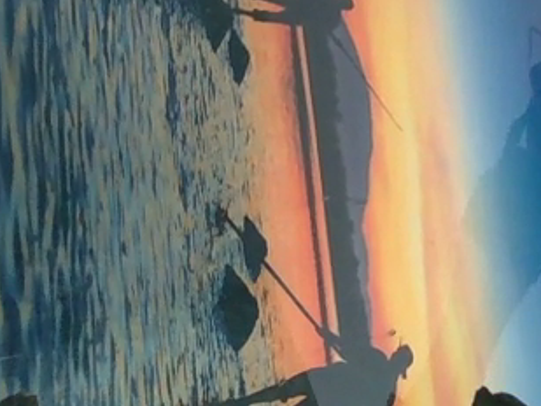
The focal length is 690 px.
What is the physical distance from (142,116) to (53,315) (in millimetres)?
56

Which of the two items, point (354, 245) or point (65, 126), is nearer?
point (65, 126)

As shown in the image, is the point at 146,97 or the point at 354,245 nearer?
the point at 146,97

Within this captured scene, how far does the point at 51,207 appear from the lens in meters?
0.163

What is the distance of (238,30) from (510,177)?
12.9 centimetres

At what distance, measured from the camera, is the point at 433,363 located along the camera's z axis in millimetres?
231

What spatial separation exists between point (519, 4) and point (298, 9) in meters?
0.122

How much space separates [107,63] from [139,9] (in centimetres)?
1.9

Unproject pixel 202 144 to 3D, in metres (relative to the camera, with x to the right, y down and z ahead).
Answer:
(-0.019, -0.016, 0.190)

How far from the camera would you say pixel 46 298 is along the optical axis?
0.160m

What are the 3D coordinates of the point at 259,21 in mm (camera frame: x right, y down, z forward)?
(-3, -55, 207)

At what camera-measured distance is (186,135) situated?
0.613 ft

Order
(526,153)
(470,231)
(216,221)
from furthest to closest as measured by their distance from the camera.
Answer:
1. (526,153)
2. (470,231)
3. (216,221)

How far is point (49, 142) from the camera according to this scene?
0.542 feet

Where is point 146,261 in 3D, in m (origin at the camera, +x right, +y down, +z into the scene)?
(-0.032, 0.015, 0.175)

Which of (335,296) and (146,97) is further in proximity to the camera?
(335,296)

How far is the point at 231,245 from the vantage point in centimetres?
19.1

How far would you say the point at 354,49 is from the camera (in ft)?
0.750

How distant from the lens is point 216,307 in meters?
0.186

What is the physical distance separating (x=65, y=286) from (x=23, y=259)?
1.2 cm

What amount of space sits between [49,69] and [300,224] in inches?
3.31

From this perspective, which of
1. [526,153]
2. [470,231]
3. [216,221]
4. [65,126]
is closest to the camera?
[65,126]

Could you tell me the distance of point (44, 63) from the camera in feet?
0.547
